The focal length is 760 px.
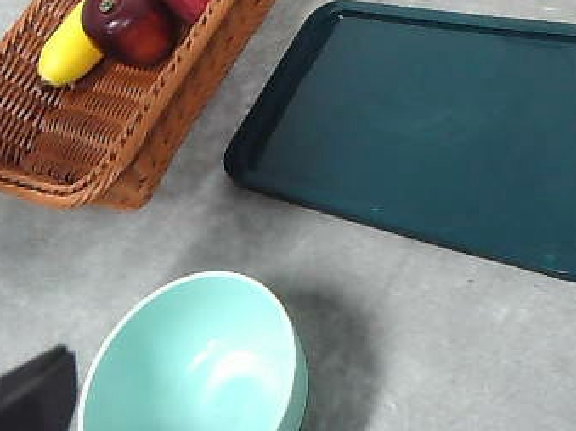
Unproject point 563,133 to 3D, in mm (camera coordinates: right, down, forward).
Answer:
(156, -47, 421)

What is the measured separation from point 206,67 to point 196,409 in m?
0.242

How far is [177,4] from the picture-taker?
0.567m

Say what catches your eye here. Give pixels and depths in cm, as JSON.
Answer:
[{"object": "dark red apple", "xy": [128, 19], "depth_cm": 55.5}, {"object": "basket", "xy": [56, 128], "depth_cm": 61.4}]

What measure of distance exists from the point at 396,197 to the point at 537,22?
0.144 metres

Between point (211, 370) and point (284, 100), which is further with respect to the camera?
point (284, 100)

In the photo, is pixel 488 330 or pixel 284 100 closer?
pixel 488 330

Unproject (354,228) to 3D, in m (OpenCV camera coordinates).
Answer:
(0.040, 0.008, 0.456)

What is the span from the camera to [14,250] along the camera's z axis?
0.575 m

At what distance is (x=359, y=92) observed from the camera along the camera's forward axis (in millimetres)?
507

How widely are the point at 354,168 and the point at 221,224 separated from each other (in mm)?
95

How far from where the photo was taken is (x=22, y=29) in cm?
61.4

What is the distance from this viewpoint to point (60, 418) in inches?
4.82

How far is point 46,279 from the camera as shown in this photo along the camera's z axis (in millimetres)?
546

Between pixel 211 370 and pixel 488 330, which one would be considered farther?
pixel 211 370

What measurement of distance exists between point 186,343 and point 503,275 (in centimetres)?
17.8

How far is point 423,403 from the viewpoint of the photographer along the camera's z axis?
38.4 cm

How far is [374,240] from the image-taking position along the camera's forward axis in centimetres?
44.5
